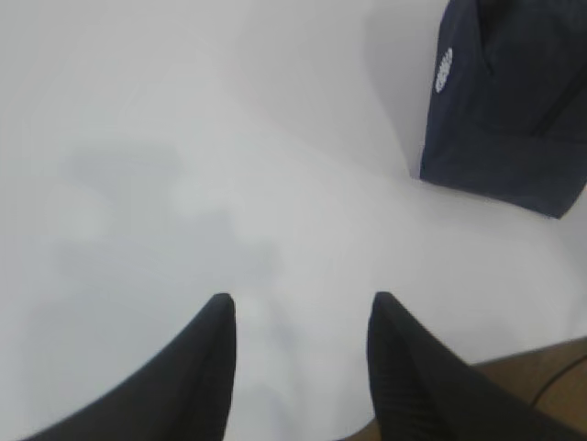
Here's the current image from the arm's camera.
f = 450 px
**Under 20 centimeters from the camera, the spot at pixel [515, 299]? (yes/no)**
no

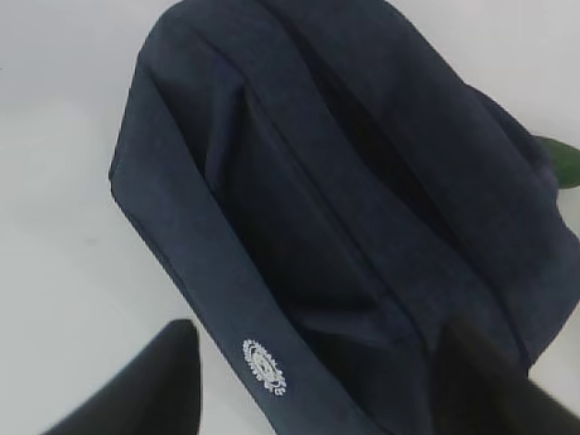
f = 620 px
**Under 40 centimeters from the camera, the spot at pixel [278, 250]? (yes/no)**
yes

